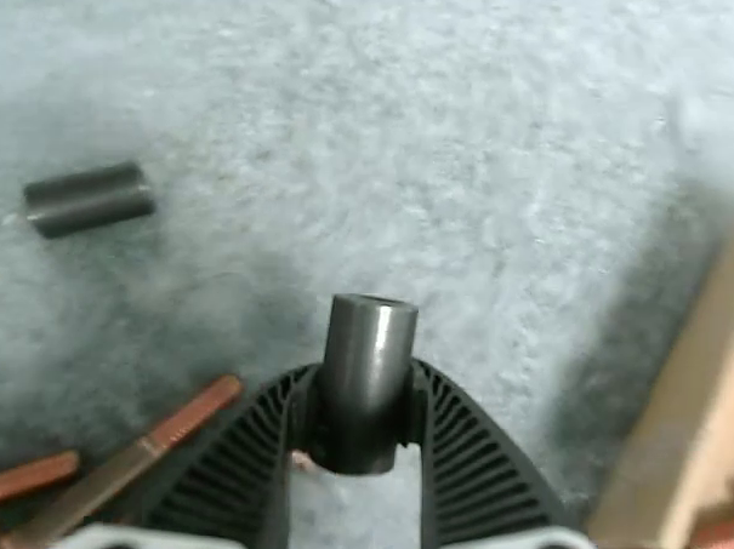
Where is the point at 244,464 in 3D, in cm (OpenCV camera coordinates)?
(-1.9, 2.9, 8.5)

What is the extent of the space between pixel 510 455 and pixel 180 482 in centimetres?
5.0

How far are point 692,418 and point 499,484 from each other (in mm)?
92

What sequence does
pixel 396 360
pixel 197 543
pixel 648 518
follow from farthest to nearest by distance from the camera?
pixel 648 518 > pixel 396 360 > pixel 197 543

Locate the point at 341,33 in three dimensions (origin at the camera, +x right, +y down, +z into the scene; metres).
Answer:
(-0.011, -0.102, 0.232)

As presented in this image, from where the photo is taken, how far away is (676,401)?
0.159 m

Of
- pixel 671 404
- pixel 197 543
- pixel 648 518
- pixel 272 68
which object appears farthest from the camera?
pixel 272 68

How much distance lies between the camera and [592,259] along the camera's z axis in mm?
201

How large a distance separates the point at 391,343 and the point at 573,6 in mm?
239

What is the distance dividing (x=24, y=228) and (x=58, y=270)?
0.019 m

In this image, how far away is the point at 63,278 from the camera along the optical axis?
0.167 meters

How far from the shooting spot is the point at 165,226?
7.07 inches

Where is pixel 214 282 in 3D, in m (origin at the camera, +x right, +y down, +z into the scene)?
(-0.048, 0.003, 0.174)

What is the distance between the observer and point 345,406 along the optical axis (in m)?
0.105

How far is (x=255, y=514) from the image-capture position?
7.6cm

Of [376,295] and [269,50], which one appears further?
[269,50]

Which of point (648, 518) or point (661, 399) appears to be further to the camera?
point (661, 399)

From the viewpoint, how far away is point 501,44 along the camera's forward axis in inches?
9.70

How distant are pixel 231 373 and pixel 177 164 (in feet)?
0.252

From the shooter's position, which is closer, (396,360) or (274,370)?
(396,360)

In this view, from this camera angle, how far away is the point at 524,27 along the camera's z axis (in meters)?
0.255

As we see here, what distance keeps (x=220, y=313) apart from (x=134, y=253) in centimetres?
3.3

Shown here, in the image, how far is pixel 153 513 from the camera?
0.072 metres
